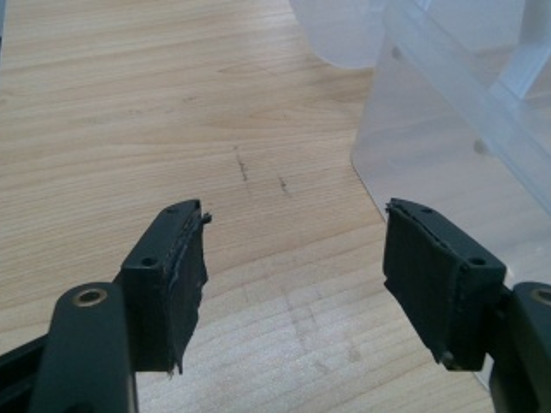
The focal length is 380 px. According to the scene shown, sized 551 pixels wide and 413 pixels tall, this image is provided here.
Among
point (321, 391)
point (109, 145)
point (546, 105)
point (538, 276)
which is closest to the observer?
point (538, 276)

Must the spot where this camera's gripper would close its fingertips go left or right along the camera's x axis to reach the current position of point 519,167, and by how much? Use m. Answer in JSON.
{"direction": "right", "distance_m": 0.071}

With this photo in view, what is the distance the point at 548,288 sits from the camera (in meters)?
0.070

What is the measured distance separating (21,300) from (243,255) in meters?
0.112

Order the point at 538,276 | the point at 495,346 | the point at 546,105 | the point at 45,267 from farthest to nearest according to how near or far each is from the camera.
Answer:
the point at 546,105
the point at 45,267
the point at 538,276
the point at 495,346

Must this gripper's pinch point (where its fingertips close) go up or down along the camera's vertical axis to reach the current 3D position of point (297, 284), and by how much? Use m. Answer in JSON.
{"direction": "down", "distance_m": 0.032}

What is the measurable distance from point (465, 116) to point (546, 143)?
2.9 cm

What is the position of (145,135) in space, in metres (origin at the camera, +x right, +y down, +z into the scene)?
(-0.086, -0.047, 0.244)

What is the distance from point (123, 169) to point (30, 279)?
8.0cm

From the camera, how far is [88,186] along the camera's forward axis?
217mm

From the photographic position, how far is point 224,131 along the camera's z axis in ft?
0.818

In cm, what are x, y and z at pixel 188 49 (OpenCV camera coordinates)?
(-7.1, -12.8, 30.1)

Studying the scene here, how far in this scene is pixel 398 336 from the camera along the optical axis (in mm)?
179

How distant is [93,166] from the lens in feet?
0.743

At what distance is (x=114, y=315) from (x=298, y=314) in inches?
5.17

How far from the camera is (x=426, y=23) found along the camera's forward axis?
5.81 inches

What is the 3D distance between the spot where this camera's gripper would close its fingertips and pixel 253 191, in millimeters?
111

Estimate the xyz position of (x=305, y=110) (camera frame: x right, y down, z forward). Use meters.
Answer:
(0.021, -0.068, 0.265)

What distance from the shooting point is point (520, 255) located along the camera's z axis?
0.450ft

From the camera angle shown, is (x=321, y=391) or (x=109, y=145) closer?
(x=321, y=391)

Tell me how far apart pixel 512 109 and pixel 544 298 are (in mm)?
75

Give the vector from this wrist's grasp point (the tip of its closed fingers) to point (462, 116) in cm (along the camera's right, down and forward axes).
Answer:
(6.2, -4.0, 2.2)

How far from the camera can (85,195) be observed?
0.214 m

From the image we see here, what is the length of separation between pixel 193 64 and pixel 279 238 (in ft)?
0.549

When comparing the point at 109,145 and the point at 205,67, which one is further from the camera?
the point at 205,67

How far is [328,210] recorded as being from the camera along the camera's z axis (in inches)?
8.58
